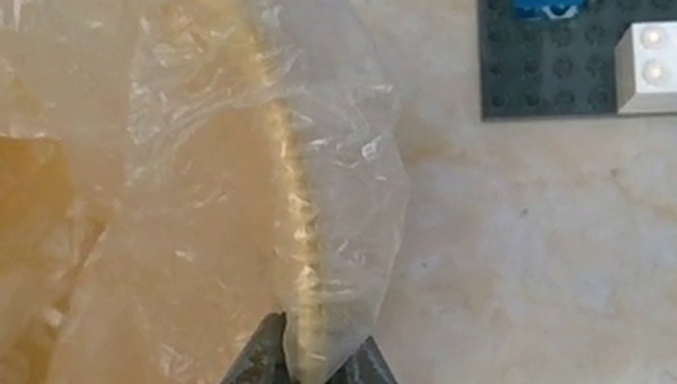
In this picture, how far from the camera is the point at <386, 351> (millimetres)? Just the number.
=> 414
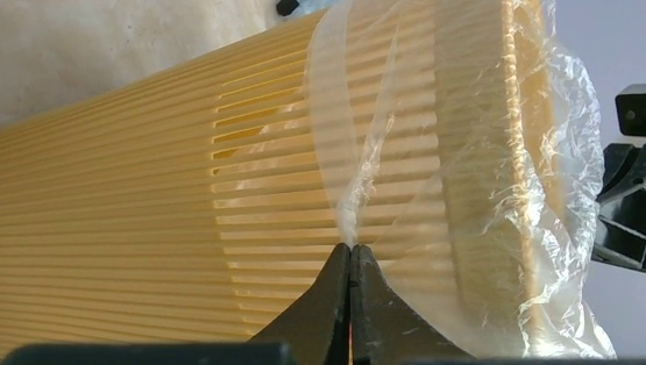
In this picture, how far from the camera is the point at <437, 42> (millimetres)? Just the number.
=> 142
